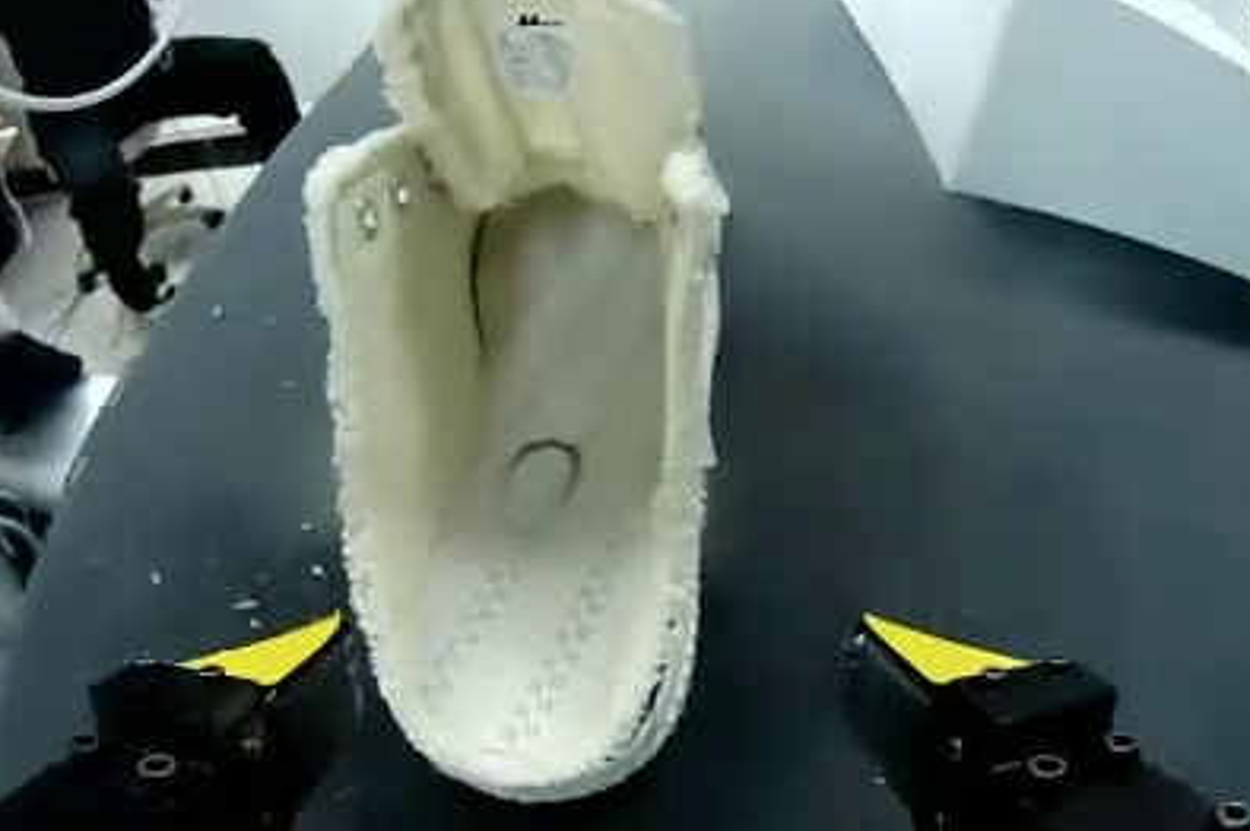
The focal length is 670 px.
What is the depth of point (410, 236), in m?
0.17
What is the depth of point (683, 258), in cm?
13.3
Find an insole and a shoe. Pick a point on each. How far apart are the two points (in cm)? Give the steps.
Insole: at (547, 562), depth ≈ 17.8 cm
Shoe: at (566, 658), depth ≈ 15.9 cm
Offset in the image plane ≈ 2.1 cm
Depth offset = 17.8 - 15.9 = 1.9 cm
Distance = sqrt(offset in the image plane^2 + depth offset^2) = sqrt(2.1^2 + 1.9^2) = 2.8 cm
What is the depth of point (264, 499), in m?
0.20
